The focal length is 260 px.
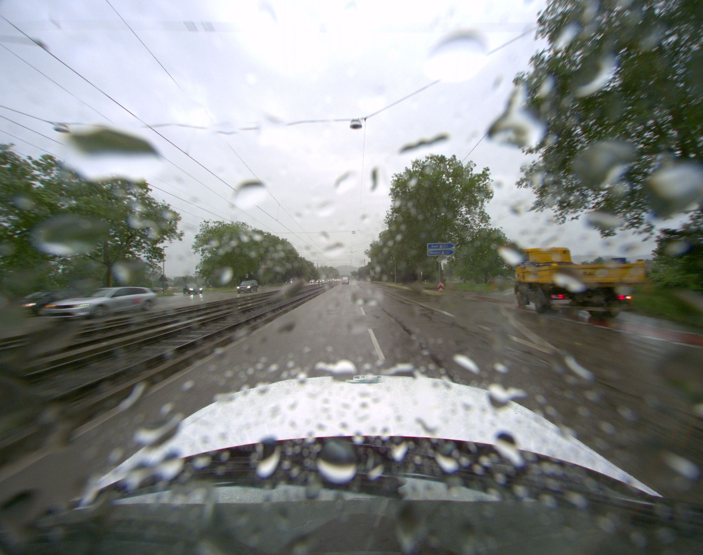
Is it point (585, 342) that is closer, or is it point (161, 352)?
point (585, 342)

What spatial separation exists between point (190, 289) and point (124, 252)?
9254 millimetres

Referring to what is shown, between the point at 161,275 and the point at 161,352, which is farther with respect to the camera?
the point at 161,275

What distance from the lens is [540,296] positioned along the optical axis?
34.8 feet

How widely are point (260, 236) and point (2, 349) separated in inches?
2857

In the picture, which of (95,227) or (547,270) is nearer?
(547,270)

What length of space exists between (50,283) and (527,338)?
89.9 m

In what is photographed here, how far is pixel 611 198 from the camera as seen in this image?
1689cm

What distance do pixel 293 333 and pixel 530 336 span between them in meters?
6.27

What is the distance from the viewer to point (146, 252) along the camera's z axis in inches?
1275

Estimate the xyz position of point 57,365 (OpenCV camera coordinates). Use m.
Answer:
(-6.15, 1.83, 5.42)

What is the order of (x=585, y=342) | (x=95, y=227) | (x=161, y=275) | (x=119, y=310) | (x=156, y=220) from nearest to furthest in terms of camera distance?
1. (x=585, y=342)
2. (x=119, y=310)
3. (x=95, y=227)
4. (x=156, y=220)
5. (x=161, y=275)

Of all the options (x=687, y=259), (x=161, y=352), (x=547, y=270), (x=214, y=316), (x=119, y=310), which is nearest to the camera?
(x=161, y=352)

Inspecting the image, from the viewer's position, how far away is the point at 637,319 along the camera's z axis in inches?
360

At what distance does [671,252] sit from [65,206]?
45.1m

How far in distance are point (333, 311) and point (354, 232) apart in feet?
96.3

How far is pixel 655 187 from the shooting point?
1431 centimetres

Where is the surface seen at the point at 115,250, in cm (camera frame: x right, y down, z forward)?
(-2539, -267, 2774)

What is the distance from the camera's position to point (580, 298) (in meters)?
9.22

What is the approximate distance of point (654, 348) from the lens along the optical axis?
18.2 ft

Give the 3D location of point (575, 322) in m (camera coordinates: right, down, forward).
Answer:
(7.16, 1.51, 8.62)

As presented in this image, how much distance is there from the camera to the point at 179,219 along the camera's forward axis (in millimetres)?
29583

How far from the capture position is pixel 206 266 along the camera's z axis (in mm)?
51945
